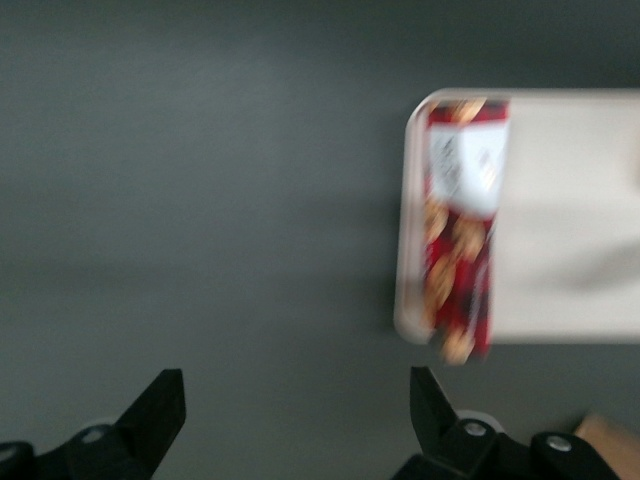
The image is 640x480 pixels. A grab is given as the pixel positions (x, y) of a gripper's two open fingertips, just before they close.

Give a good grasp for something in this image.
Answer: [[421, 239], [502, 248]]

